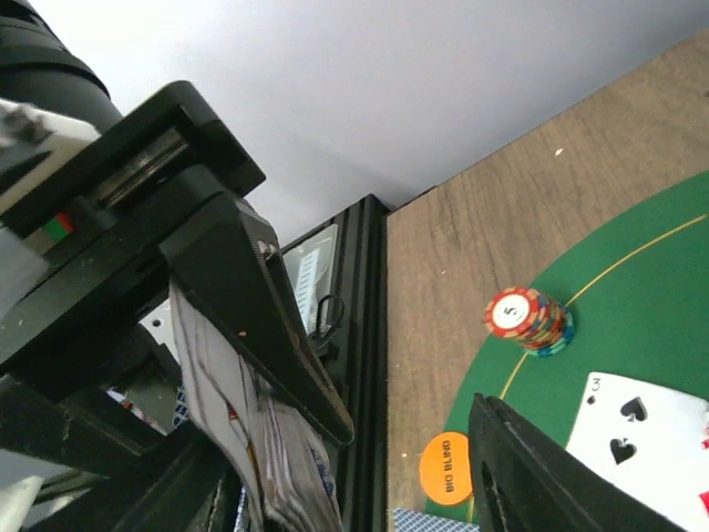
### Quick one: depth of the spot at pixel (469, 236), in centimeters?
42.5 cm

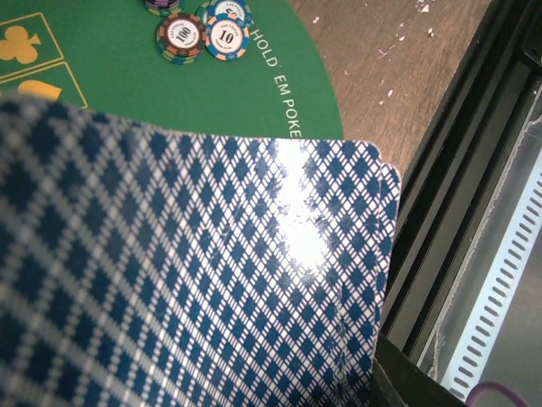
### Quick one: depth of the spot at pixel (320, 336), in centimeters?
6.3 cm

